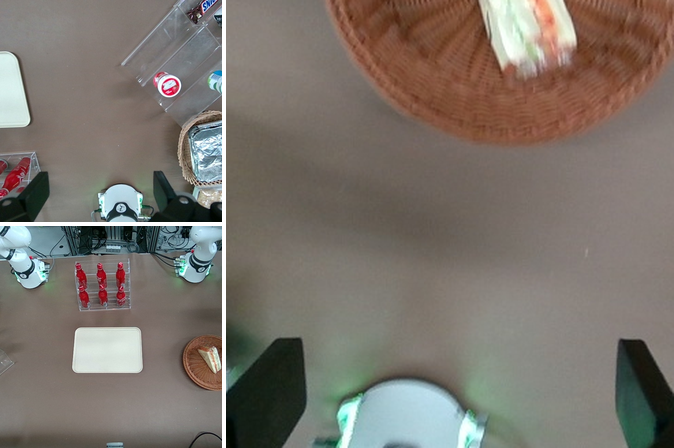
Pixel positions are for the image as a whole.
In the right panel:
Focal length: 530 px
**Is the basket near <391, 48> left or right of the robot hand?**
Confirmed: left.

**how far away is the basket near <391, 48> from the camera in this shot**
Roughly 46.2 cm from the viewpoint.

